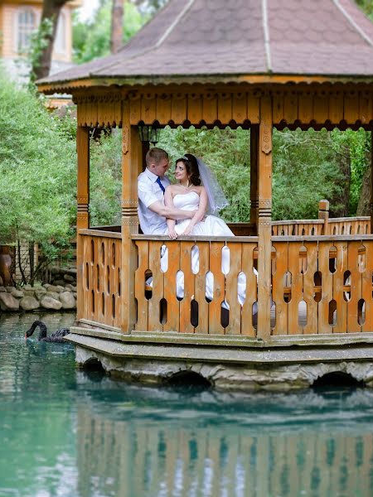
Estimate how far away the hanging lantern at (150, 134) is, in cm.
1313.3
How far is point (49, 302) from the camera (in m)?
18.359
